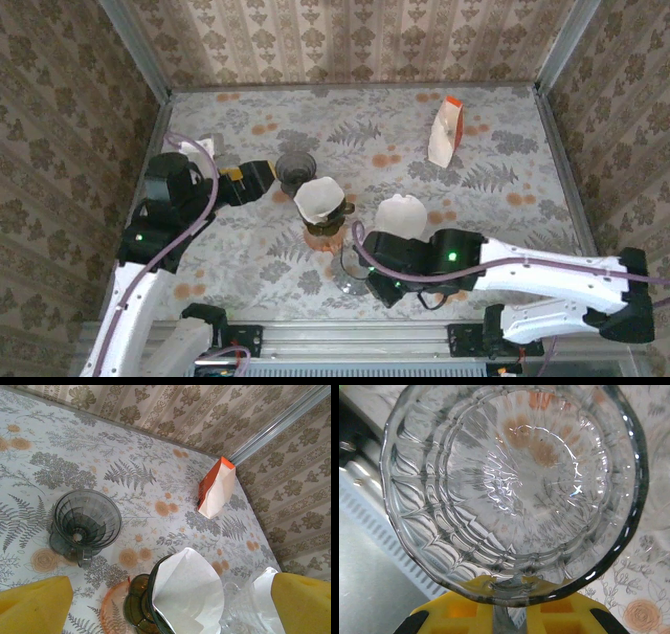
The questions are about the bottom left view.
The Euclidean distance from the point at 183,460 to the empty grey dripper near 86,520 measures 44.7 cm.
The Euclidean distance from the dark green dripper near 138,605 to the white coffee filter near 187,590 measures 7.2 cm.
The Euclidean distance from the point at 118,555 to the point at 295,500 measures 71.0 cm.
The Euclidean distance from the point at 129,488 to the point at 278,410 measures 67.9 cm.
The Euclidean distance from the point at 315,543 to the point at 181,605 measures 67.3 cm.
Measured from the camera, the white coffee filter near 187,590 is 28.1 cm away.
